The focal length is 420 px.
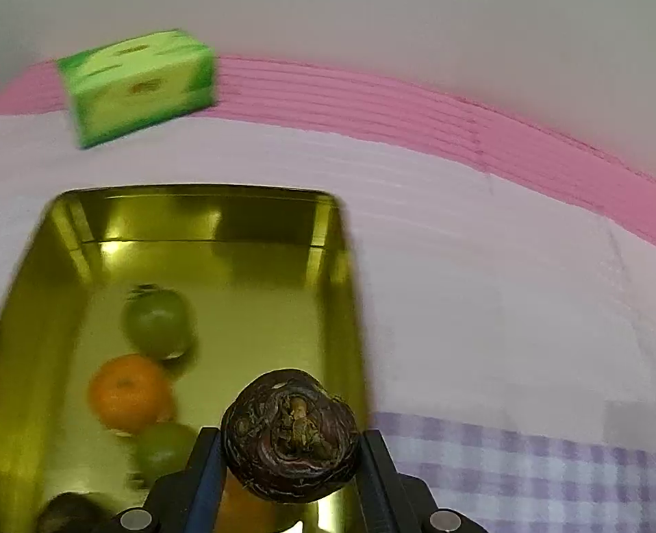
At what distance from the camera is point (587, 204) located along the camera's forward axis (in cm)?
38.5

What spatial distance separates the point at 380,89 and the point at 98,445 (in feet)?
1.40

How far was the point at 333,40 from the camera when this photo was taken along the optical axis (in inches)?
17.15

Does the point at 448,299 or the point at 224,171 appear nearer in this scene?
the point at 448,299

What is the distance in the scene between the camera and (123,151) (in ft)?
1.05

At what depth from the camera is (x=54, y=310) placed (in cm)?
21.3

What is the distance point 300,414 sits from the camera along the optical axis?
0.10 meters

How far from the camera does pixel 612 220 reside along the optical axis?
37.9cm

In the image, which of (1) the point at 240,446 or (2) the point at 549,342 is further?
(2) the point at 549,342

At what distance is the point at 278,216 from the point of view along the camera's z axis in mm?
250

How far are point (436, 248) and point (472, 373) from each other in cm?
9.8

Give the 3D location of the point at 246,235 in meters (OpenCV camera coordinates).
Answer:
(-0.051, -0.020, 0.261)

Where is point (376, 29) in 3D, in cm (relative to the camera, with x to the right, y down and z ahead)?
(5.9, -26.9, 42.1)

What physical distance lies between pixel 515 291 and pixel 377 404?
143mm

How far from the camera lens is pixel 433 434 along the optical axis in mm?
207

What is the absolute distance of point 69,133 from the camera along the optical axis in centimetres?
33.1

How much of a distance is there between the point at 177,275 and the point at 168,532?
0.645 ft

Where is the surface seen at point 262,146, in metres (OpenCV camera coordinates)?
(-0.053, -0.102, 0.344)

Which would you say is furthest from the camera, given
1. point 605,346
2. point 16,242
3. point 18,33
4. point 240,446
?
point 18,33

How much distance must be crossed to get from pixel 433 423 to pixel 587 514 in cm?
12.3

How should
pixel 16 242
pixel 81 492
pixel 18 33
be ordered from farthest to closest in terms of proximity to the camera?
pixel 18 33
pixel 16 242
pixel 81 492

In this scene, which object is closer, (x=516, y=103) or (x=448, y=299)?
(x=448, y=299)

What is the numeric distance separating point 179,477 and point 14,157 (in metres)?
0.37
